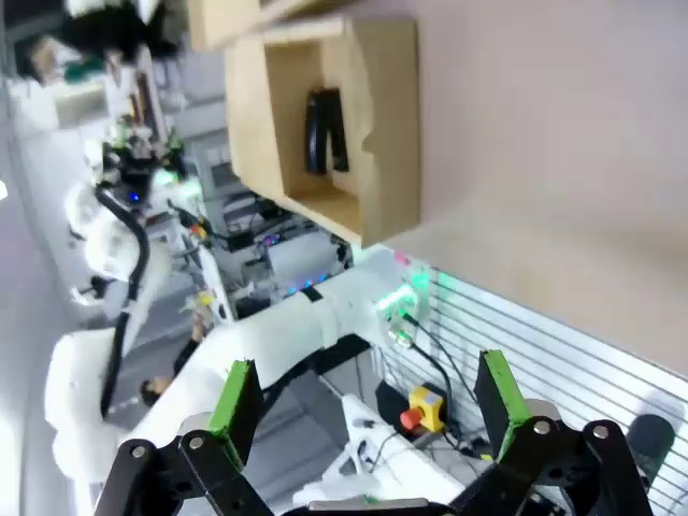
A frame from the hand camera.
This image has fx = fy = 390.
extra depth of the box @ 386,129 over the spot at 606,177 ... 11.9 centimeters
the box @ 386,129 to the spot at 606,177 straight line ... 21.0 centimeters
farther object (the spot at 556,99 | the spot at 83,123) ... The spot at 83,123
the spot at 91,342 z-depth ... 60.7 centimeters
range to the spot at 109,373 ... 61.7 centimeters
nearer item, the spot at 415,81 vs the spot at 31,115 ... The spot at 415,81
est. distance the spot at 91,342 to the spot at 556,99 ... 76.8 centimeters
